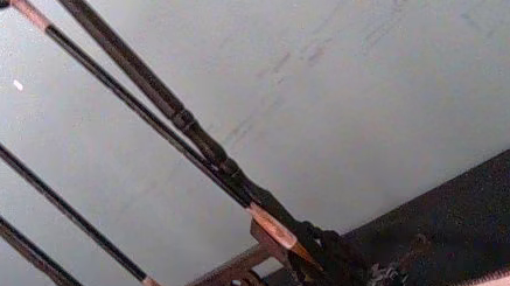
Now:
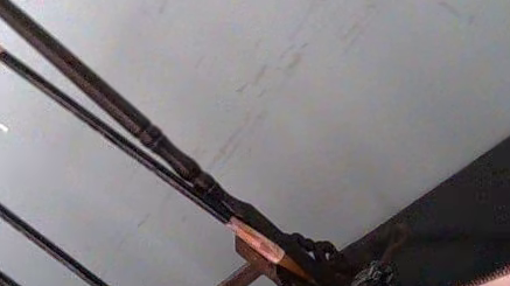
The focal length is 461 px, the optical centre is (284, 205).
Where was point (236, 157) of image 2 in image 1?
[248, 138]
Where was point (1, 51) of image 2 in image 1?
[49, 25]
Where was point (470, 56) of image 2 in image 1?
[485, 68]
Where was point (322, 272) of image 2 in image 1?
[328, 259]
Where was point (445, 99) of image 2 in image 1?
[456, 106]
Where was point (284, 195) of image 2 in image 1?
[290, 179]
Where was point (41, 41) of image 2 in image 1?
[88, 19]
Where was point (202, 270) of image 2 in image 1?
[202, 241]
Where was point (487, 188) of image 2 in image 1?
[486, 195]
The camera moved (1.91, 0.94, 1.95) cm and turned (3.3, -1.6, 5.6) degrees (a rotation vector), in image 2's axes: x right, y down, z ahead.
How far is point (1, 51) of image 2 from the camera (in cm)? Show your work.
In image 1: (49, 25)
Lens distortion: small
With the camera's turn undone = (49, 25) rotated by (-3.3, 1.6, -5.6) degrees = (55, 79)
Parallax in x = 55 - 1 = 54 px
Pixels from centre = 55 - 284 = -229 px
Depth = (focal length * move right - pixels from centre * move ahead) / parallax = (461 * 1.91 - (-229) * 1.95) / 54 = (880.51 - (-446.55)) / 54 = 1327.06 / 54 = 24.6 cm
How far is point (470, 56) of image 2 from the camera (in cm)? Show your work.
In image 1: (485, 68)
Lens distortion: small
With the camera's turn undone = (485, 68) rotated by (-3.3, 1.6, -5.6) degrees = (484, 76)
Parallax in y = 76 - 56 = 20 px
Pixels from centre = 76 - 205 = -129 px
Depth = (focal length * move down - pixels from centre * move ahead) / parallax = (461 * 0.94 - (-129) * 1.95) / 20 = (433.34 - (-251.55)) / 20 = 684.89 / 20 = 34.2 cm
